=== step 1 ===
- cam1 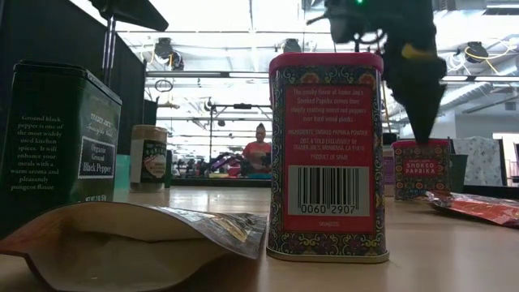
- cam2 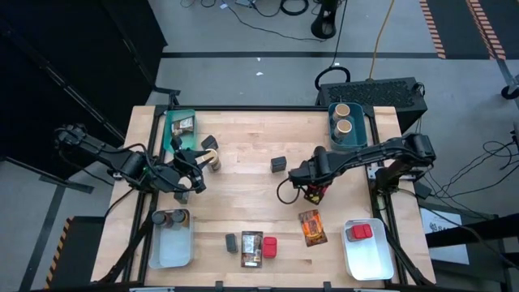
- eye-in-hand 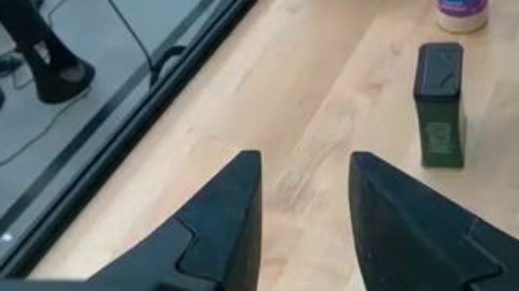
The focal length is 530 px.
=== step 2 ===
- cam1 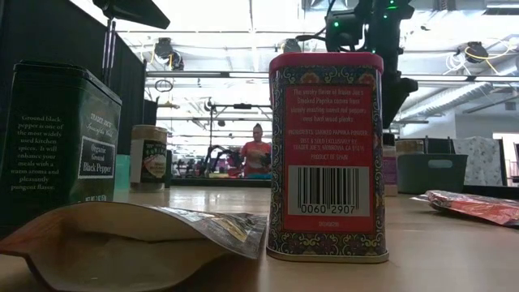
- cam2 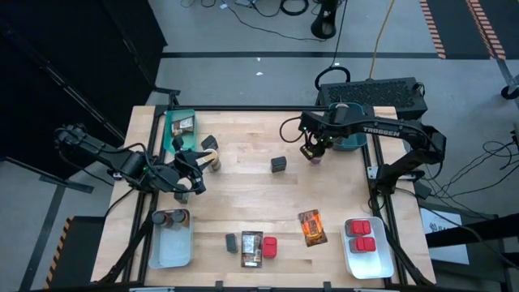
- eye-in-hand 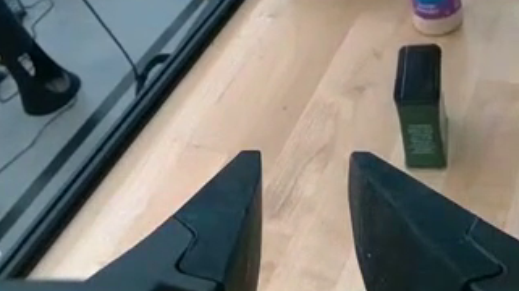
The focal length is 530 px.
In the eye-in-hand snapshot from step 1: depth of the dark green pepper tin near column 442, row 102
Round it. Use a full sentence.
The depth of the dark green pepper tin near column 442, row 102 is 35 centimetres.

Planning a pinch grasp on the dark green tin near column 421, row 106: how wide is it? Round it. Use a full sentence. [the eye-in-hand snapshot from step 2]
The width across the dark green tin near column 421, row 106 works out to 3 centimetres.

